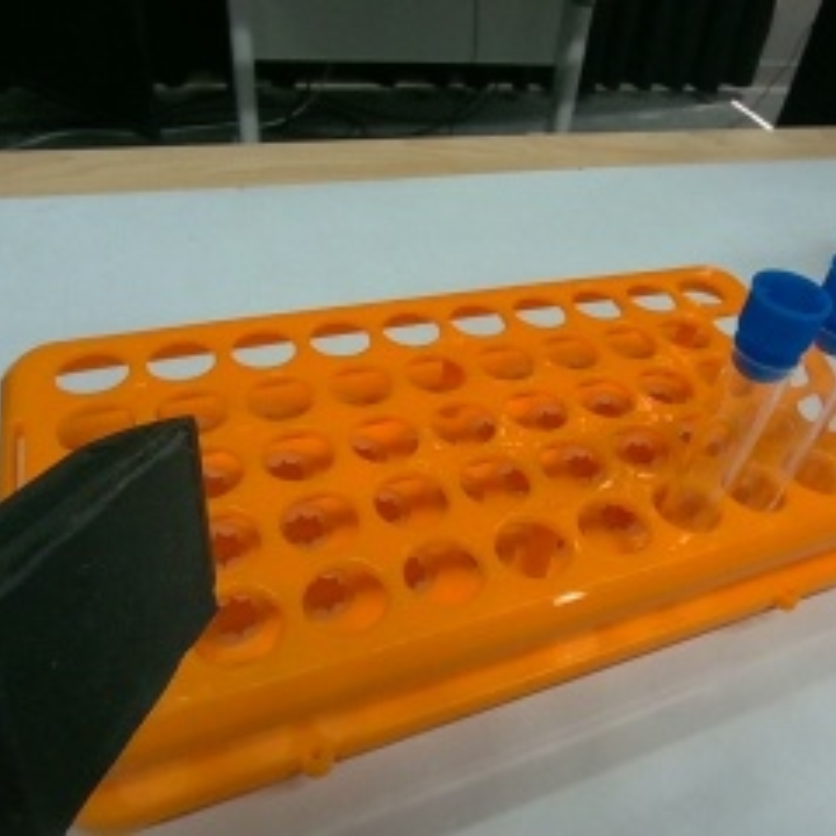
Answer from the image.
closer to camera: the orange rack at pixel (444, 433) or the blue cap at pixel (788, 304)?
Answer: the blue cap
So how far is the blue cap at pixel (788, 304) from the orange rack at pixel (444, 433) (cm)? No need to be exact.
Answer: about 10 cm
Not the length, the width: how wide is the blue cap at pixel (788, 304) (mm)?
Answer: about 15 mm
